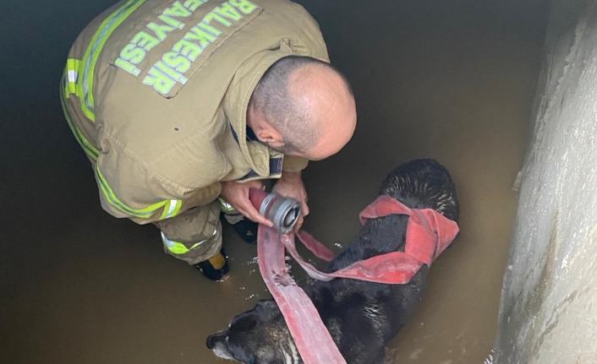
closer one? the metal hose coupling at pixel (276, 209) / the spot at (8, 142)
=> The metal hose coupling at pixel (276, 209).
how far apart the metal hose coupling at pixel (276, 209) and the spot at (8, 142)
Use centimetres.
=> 78.7 cm.
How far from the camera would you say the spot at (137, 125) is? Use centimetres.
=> 139.1 cm.
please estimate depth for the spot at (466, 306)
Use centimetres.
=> 180.3 cm.
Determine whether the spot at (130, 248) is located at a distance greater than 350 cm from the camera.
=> No.
